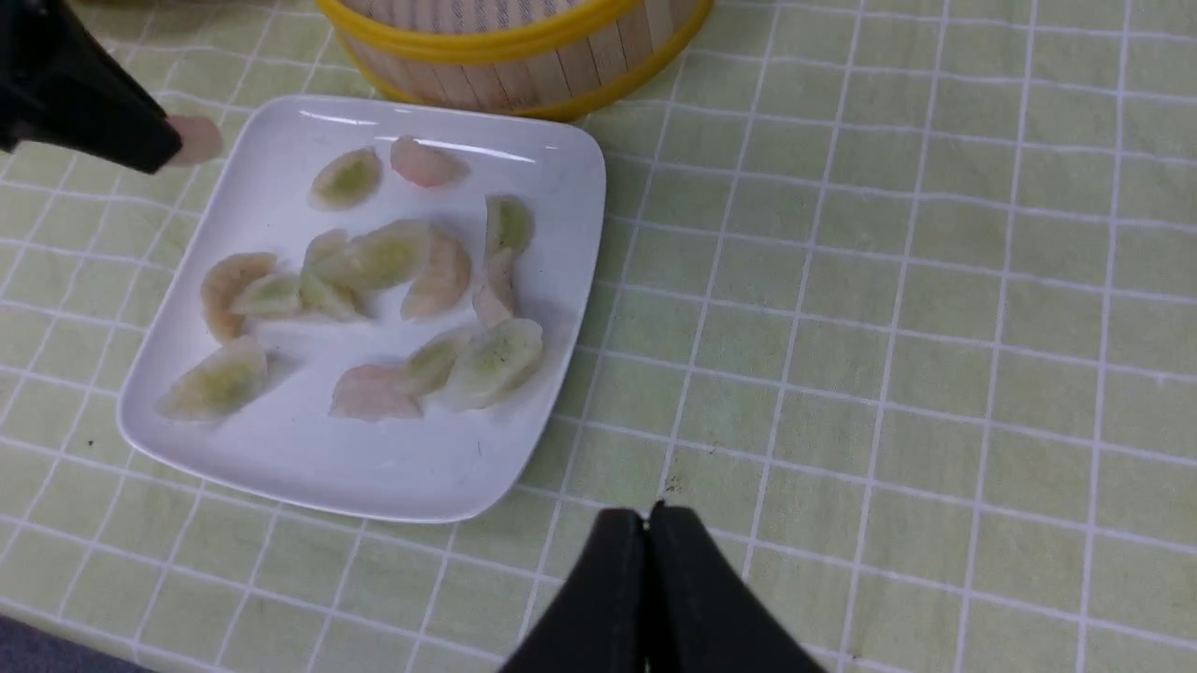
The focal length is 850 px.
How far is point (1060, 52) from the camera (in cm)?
47.4
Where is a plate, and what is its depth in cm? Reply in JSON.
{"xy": [425, 470], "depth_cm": 42.9}
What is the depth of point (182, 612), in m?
0.425
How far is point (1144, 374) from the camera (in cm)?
39.8
